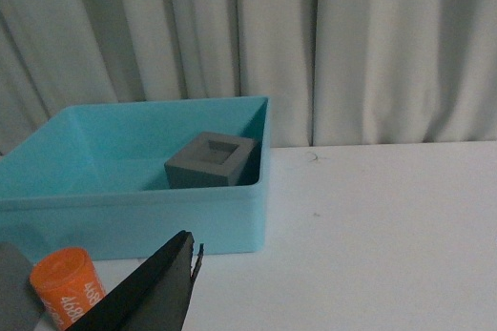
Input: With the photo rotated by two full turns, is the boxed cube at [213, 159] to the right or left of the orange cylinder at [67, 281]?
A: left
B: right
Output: B
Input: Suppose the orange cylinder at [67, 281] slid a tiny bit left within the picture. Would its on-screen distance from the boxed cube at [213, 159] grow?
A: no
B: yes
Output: B
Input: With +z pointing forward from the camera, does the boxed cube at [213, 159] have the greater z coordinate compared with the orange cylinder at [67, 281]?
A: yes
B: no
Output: A
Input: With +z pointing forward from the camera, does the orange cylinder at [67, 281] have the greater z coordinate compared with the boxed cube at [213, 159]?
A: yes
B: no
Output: B
